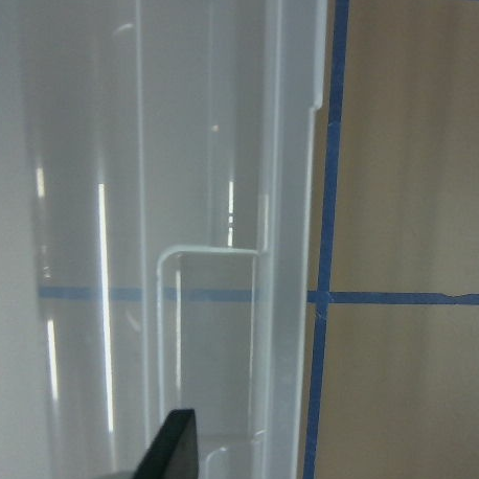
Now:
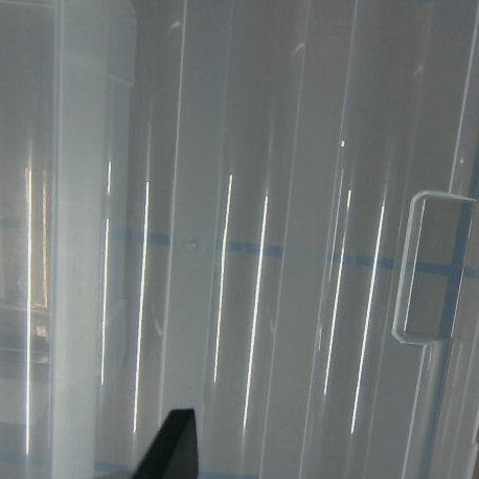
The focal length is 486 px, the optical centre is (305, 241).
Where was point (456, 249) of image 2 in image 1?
[323, 271]
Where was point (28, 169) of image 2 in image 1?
out of view
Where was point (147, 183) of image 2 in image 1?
out of view
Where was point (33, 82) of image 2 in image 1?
out of view
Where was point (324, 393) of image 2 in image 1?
hidden
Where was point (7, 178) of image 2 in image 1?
out of view
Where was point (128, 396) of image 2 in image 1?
out of view
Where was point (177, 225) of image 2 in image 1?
out of view
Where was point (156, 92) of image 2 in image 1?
out of view
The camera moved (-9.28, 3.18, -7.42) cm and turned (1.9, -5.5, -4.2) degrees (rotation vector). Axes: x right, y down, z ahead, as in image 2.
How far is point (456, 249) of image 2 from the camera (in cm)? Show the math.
Same point in image 1: (323, 271)
Lens distortion: small
With the camera's turn undone = (323, 271) rotated by (-1.9, 5.5, 4.2) degrees = (367, 290)
Disparity in x = 367 - 456 = -89 px
Pixels from centre = 367 - 305 = 62 px
Depth = (focal length * move right - pixels from centre * move ahead) / disparity = (486 * (-9.28) - 62 * (-7.42)) / (-89) = (-4510.08 - (-460.04)) / (-89) = -4050.04 / (-89) = 45.5 cm
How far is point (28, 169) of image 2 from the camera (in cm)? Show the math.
Same point in image 1: out of view, so can't triangulate
Depth: about 42.8 cm
